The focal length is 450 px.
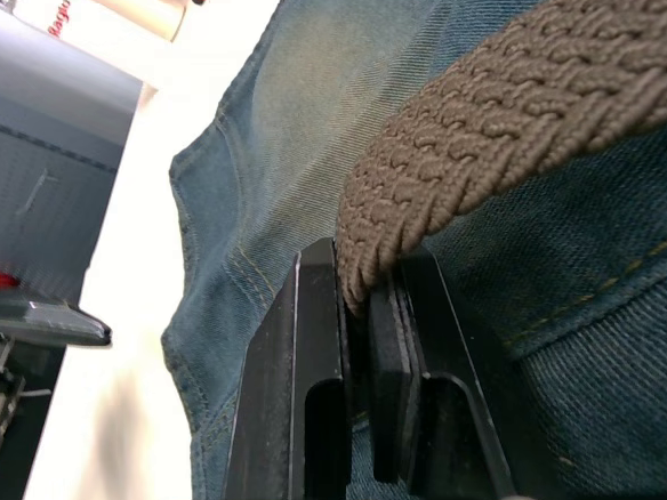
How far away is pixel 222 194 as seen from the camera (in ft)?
0.869

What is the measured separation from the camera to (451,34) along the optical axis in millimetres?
127

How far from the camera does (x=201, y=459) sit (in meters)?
0.168

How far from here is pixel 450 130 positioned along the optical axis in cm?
6.6

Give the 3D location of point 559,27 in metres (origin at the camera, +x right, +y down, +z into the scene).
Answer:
(0.033, -0.032, 0.063)

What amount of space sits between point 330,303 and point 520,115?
37mm

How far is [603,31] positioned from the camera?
0.059 m

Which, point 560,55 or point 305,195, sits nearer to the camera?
point 560,55

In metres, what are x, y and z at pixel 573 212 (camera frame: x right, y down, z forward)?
(0.043, -0.007, 0.079)

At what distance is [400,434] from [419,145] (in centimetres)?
4.3

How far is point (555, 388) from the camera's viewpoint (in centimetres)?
7.7

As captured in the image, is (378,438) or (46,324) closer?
(378,438)

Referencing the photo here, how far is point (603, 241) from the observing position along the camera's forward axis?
0.075 meters

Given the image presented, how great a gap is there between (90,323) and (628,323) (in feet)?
0.594

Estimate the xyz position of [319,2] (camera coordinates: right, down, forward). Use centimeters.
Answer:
(-0.8, -13.5, 24.0)

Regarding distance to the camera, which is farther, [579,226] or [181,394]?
[181,394]

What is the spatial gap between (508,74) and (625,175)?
0.027 metres

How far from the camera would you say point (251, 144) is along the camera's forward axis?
0.247 m

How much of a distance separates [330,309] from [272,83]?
0.217 meters

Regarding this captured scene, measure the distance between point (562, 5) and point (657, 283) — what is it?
0.045 metres

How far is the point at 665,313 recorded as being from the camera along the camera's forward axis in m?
0.067
